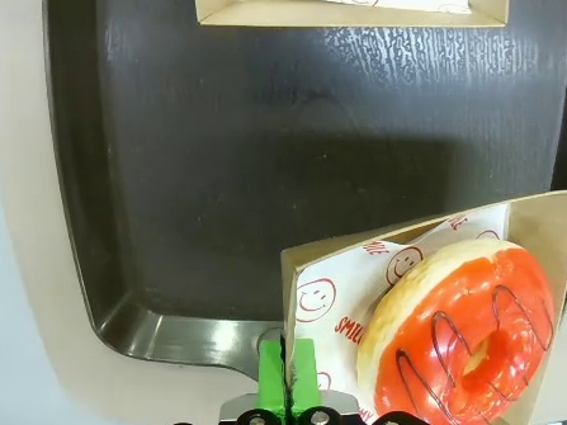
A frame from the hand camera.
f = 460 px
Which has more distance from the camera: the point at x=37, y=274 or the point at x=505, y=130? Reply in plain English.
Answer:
Of the point at x=505, y=130 and the point at x=37, y=274, the more remote from the camera is the point at x=37, y=274.
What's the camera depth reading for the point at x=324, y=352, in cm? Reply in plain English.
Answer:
The distance from the camera to the point at x=324, y=352 is 16.7 centimetres.
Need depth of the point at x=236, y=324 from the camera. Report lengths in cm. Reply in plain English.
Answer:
From the look of it, the point at x=236, y=324 is 28.2 centimetres from the camera.
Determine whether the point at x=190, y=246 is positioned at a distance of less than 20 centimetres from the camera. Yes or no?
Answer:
No.
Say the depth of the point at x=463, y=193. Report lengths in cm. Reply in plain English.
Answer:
The point at x=463, y=193 lies at roughly 24.3 centimetres from the camera.
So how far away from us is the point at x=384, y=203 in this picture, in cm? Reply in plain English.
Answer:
The point at x=384, y=203 is at a depth of 24.8 centimetres.
